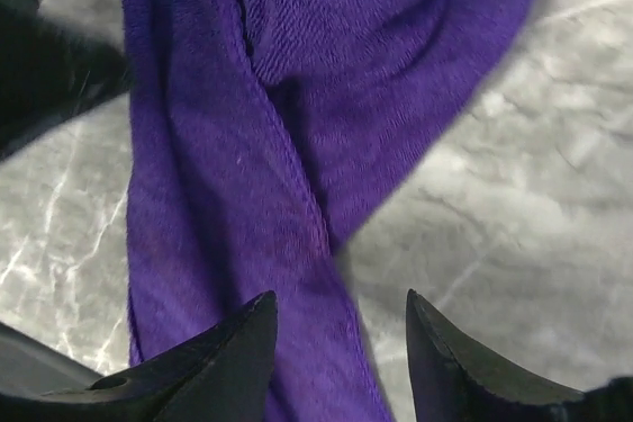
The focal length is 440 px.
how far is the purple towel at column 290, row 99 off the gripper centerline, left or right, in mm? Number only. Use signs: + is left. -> 15
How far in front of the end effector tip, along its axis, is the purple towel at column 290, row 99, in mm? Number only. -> 43
